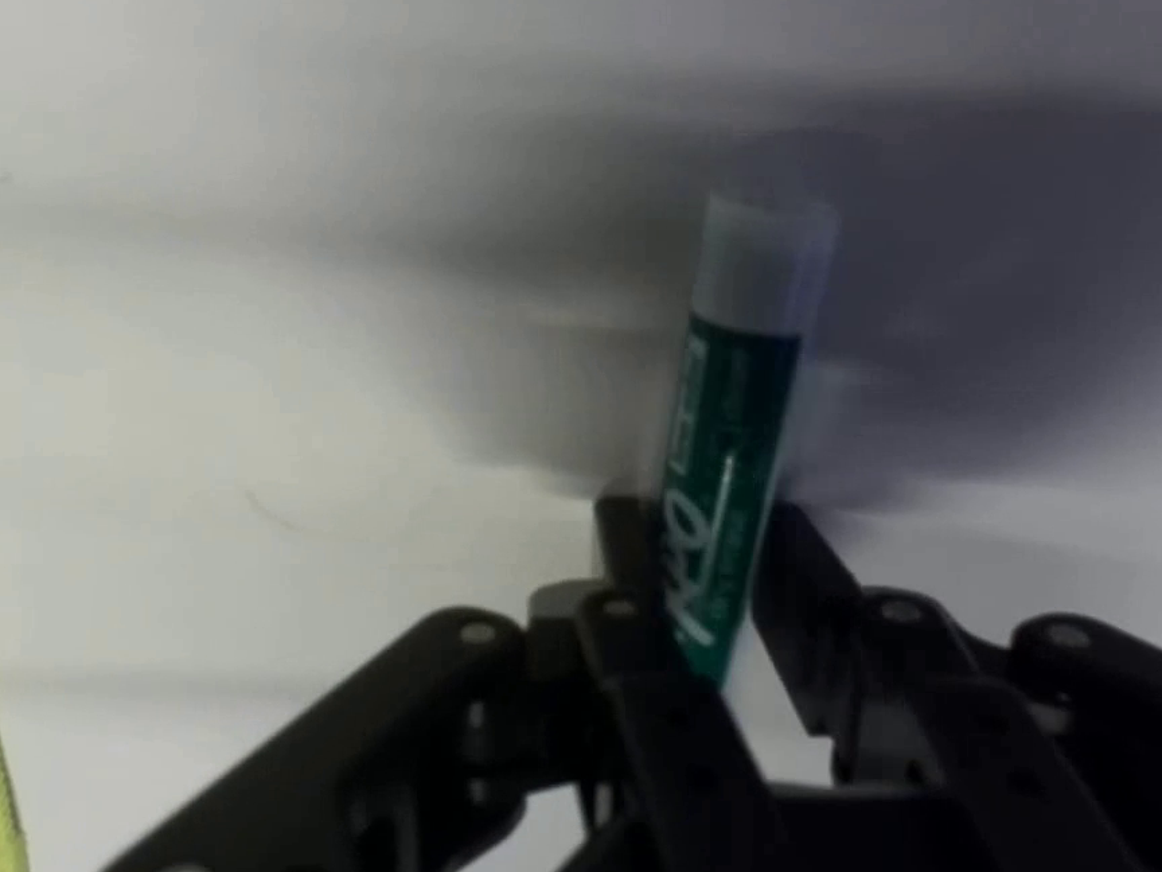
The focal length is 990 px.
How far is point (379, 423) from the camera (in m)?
0.169
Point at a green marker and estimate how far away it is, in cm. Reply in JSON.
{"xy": [736, 443], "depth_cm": 15.1}
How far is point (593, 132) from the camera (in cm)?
14.7
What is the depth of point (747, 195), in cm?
15.0
